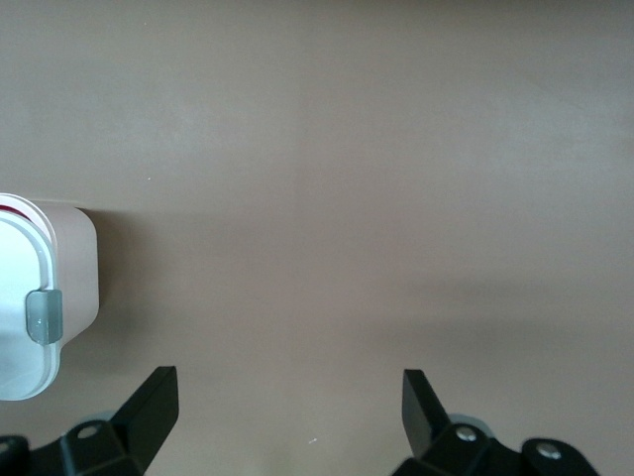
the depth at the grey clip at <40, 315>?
About 43.9 centimetres.
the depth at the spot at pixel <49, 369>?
About 46.6 centimetres.
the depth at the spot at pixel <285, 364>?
About 61.7 centimetres.
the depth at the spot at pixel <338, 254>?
About 59.1 centimetres.
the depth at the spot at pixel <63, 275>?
About 46.9 centimetres.
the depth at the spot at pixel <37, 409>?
About 63.1 centimetres.
